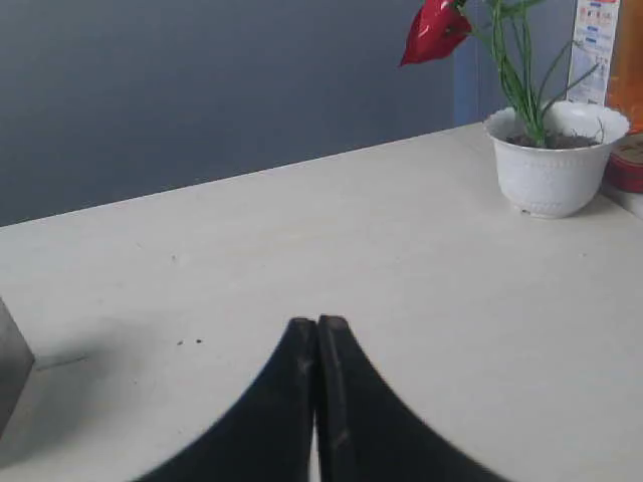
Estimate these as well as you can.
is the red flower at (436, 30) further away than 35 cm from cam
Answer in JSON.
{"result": true}
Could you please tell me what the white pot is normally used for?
Holding a plant
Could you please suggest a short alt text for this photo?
Potted plant on a pale tabletop
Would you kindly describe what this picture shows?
A pale, mostly empty surface has a white pot with green stems and a red flower near the back right, with dark gripper fingers pointing in from the bottom.
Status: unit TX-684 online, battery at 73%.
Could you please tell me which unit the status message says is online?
TX-684
